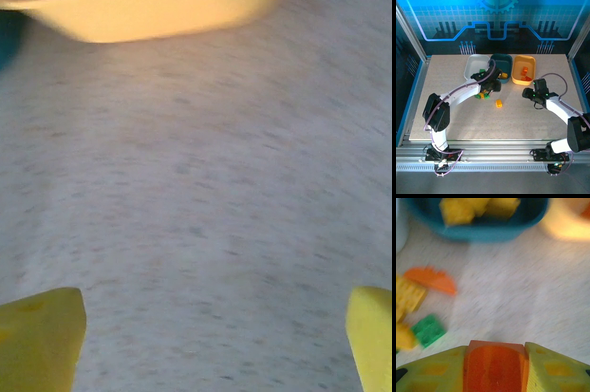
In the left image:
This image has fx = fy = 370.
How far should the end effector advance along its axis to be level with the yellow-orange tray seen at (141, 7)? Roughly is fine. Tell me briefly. 104 millimeters in the pointing direction.
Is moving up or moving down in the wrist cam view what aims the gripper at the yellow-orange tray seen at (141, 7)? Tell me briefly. Shift up, then it points at the yellow-orange tray seen at (141, 7).
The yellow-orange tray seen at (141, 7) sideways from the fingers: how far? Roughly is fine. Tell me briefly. 31 millimeters left to line up with the yellow-orange tray seen at (141, 7).
